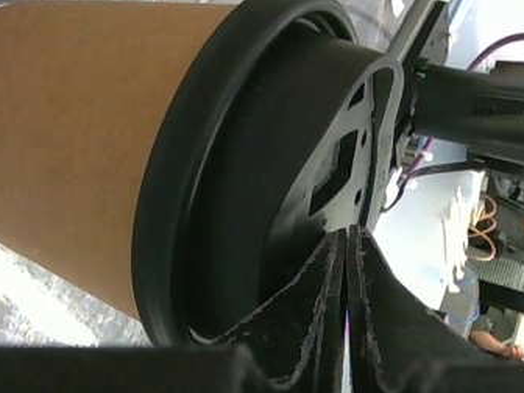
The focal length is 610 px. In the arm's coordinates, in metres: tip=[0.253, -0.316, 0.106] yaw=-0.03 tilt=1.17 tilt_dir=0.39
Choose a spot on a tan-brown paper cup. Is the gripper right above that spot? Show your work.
Tan-brown paper cup: pixel (33, 105)
Where the gripper would land: (40, 156)
Offset right in the image ≈ -0.035 m
Offset up in the image ≈ 0.040 m
Image right, in the arm's axes = (cos(yaw), sin(yaw)) = (cos(-0.03), sin(-0.03)) = (1.000, -0.030)
Image up, in the arm's axes = (-sin(yaw), cos(yaw)) = (0.030, 1.000)
Move = offset right × image right + offset up × image up = -0.035 × (1.000, -0.030) + 0.040 × (0.030, 1.000) = (-0.034, 0.041) m
Target = tip + move = (0.253, -0.316) + (-0.034, 0.041) = (0.219, -0.275) m
Distance to move = √((-0.034)² + 0.041²) = 0.053 m
Lined up (within 0.02 m)? 0.053 ≥ 0.02, so no
